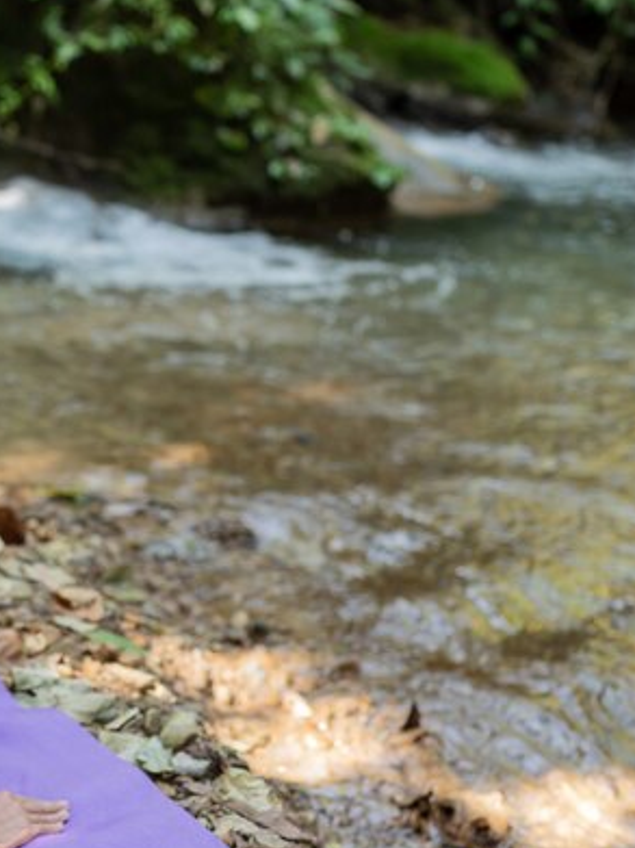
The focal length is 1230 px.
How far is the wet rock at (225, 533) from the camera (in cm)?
377.4
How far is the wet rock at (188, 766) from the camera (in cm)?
250.0
